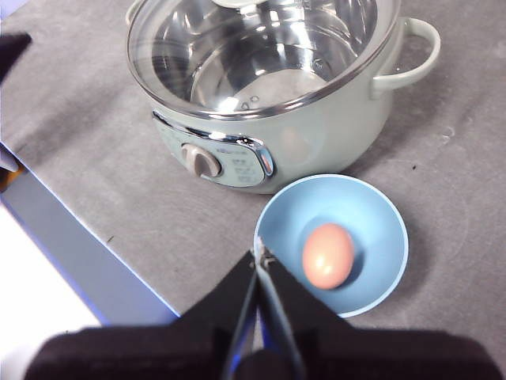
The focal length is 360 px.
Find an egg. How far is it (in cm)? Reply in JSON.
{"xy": [328, 255], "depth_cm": 29.6}
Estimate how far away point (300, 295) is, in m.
0.10
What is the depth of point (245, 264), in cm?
11.5
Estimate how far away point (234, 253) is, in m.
0.36
